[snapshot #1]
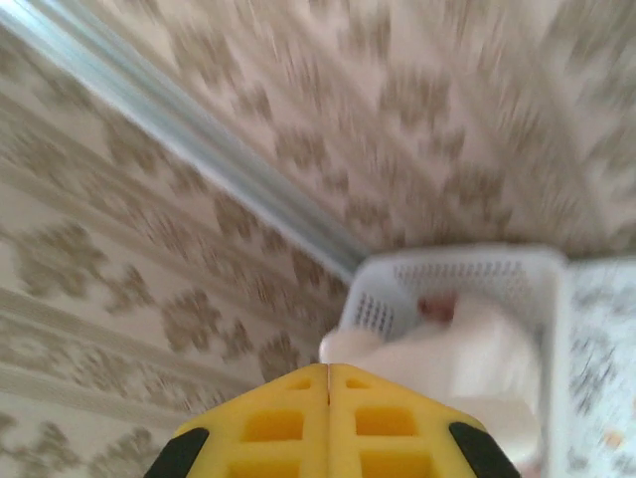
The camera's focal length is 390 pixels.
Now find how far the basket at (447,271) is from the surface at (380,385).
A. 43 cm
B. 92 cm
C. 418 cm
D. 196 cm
A

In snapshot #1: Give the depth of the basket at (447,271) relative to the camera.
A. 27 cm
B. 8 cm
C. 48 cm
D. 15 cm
C

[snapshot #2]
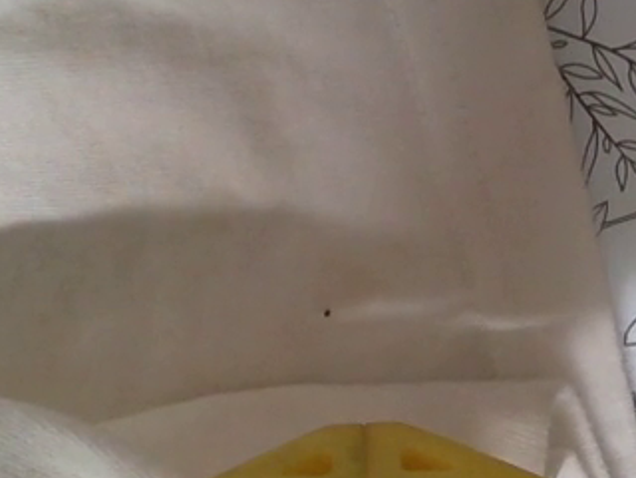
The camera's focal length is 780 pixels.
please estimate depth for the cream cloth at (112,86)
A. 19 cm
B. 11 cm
B

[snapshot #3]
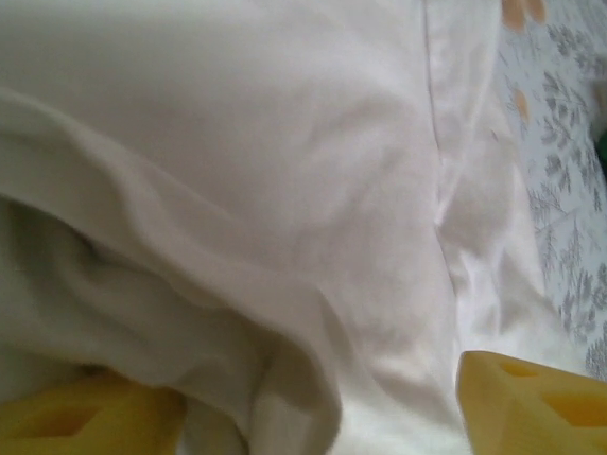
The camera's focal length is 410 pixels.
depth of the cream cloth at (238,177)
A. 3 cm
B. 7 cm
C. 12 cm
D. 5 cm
C

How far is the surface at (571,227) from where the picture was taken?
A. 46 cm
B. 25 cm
B

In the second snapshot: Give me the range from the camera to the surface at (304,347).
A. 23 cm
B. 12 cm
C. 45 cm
B

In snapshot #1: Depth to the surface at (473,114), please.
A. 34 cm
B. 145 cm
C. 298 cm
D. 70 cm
A

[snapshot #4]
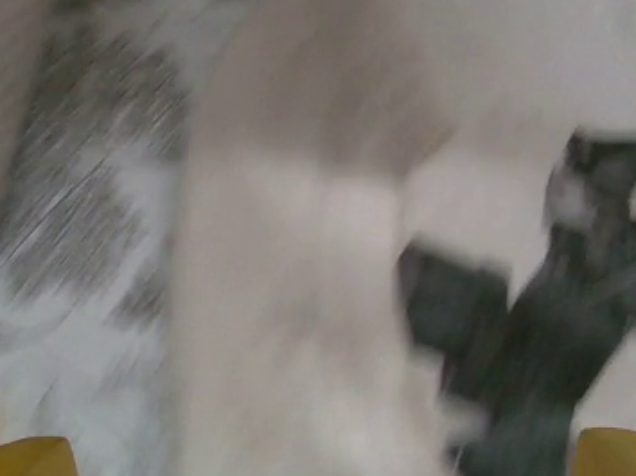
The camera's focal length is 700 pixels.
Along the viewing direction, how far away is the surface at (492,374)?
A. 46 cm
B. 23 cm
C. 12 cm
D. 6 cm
B

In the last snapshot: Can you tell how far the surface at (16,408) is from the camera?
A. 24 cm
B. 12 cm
A

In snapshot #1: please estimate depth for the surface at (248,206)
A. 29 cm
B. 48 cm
B

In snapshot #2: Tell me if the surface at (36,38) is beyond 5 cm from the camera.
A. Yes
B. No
A

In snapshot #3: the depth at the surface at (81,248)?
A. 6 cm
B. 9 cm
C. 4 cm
B

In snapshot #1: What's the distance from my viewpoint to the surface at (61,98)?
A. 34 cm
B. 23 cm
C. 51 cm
A

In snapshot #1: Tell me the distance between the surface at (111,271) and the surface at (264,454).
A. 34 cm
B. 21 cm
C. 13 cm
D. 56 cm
A

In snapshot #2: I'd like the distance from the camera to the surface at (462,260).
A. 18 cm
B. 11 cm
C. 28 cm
B

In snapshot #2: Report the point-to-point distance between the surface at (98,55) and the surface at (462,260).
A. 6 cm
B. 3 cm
A

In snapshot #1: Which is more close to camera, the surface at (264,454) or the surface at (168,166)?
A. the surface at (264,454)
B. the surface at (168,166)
A

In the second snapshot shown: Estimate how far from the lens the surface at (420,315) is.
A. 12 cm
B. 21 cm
A

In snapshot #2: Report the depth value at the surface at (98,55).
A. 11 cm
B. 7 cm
A

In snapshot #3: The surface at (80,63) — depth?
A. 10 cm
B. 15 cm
A

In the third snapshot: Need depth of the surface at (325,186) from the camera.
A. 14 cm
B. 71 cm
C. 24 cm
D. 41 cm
A

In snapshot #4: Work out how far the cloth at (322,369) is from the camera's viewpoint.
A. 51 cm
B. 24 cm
B

